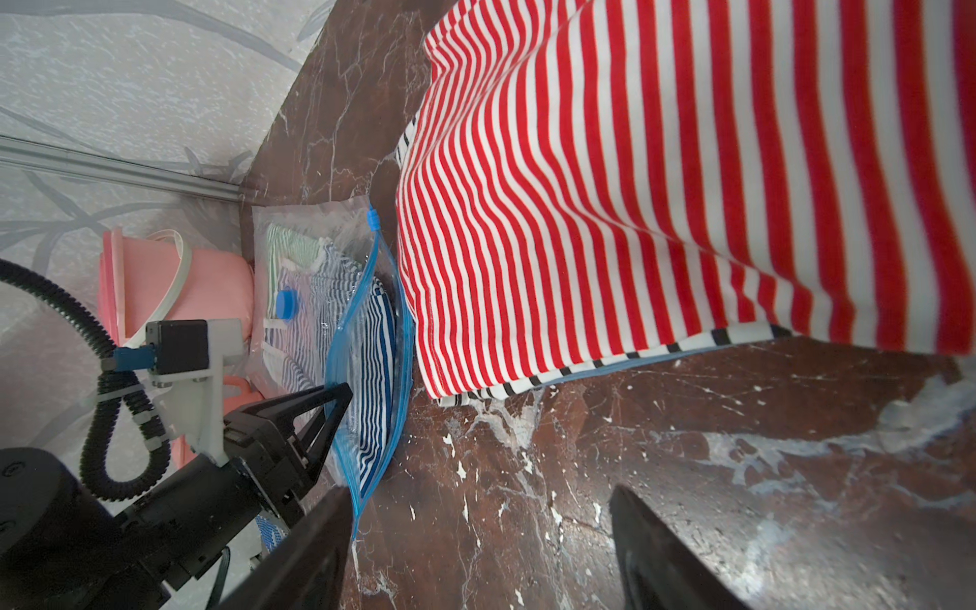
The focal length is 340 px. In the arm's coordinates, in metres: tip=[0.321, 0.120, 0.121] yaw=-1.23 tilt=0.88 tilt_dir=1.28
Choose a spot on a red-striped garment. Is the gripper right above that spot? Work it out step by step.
Red-striped garment: at (679, 168)
Going straight down, the gripper lands at: (633, 415)
Error right in the picture ~ 0.034 m
Error up in the picture ~ 0.094 m
Picture right, in the arm's axes = (cos(yaw), sin(yaw)) = (cos(-1.23), sin(-1.23)) = (0.334, -0.942)
Picture up, in the arm's axes = (-sin(yaw), cos(yaw)) = (0.942, 0.334)
Move = error right * picture right + error up * picture up = 0.034 * (0.334, -0.942) + 0.094 * (0.942, 0.334) = (0.100, -0.001) m
Goal = tip + move = (0.321, 0.120) + (0.100, -0.001) = (0.421, 0.119) m
Distance to move = sqrt(0.100**2 + (-0.001)**2) = 0.100 m
Lined up (within 0.02 m)? 0.100 >= 0.02, so no
